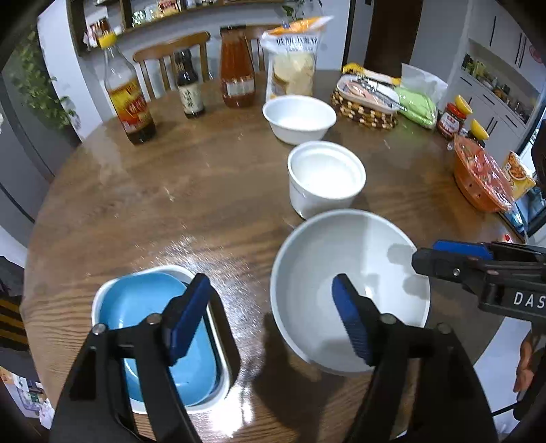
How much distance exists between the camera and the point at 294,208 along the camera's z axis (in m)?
0.249

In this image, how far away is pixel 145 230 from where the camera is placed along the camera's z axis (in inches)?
9.29

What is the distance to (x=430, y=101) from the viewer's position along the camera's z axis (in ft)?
1.097

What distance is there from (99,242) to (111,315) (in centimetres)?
12.7

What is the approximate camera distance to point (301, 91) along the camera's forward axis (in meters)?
0.370

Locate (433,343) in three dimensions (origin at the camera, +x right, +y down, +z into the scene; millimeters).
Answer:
(64, 48, 55)

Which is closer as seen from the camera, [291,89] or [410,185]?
[410,185]

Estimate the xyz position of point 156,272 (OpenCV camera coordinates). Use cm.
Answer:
(-10.9, 4.6, 16.9)

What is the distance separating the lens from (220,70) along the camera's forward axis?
1.042ft

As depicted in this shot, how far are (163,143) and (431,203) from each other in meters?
0.475

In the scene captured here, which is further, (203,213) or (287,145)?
(287,145)

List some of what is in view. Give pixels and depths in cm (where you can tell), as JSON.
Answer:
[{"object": "smaller white bowl", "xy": [298, 117], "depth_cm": 33.8}, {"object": "snack bag", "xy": [293, 68], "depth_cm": 32.4}, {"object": "round wooden table", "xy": [204, 190], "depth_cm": 26.9}, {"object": "white rectangular dish", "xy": [99, 300]}, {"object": "large white bowl", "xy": [347, 272]}, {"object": "blue dish", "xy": [143, 306], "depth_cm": 17.3}]

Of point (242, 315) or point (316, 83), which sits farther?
point (316, 83)

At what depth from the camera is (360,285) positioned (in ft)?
0.631

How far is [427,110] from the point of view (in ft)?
1.138

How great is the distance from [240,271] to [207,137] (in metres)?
0.248

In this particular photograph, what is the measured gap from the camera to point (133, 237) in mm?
231

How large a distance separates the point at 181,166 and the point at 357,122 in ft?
1.136
